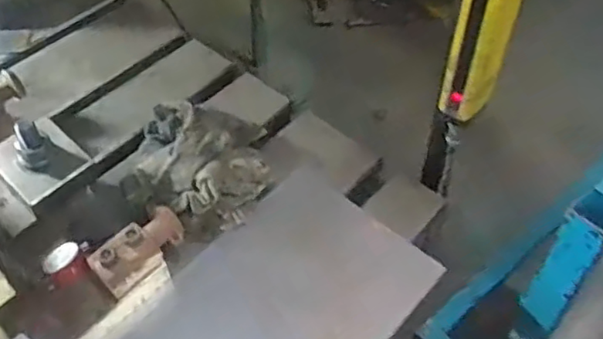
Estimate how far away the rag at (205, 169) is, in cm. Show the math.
Opposite edges: (144, 131), (268, 189)
Real size ≈ 15.7 cm
Size in pixels = √((268 − 144)² + (189 − 131)²) = 137 px
Focal length ≈ 610 px
Depth = focal length × real size ÷ size in pixels = 610 × 15.7 ÷ 137 = 69.9 cm
